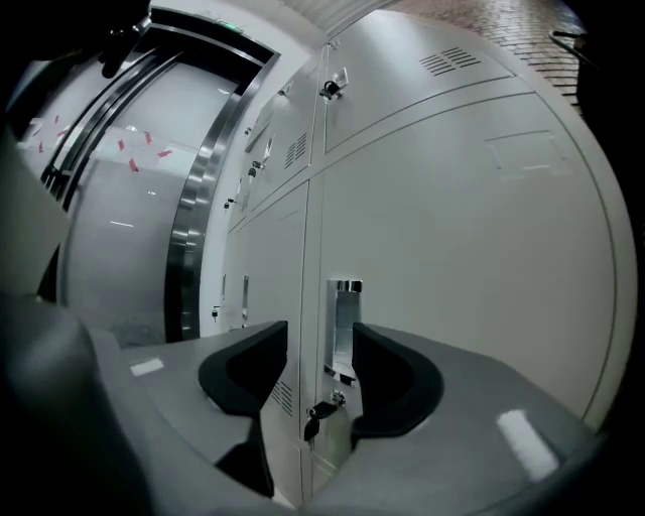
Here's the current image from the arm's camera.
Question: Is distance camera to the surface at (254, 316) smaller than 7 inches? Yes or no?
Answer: No.

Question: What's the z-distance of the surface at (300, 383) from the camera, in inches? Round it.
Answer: Approx. 7 inches.

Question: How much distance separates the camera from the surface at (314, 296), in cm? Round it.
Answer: Approx. 18 centimetres.

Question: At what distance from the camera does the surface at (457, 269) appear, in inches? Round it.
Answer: Approx. 3 inches.

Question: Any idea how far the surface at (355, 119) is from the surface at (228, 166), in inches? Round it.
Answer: Approx. 32 inches.

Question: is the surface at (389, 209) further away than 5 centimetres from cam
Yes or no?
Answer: Yes.

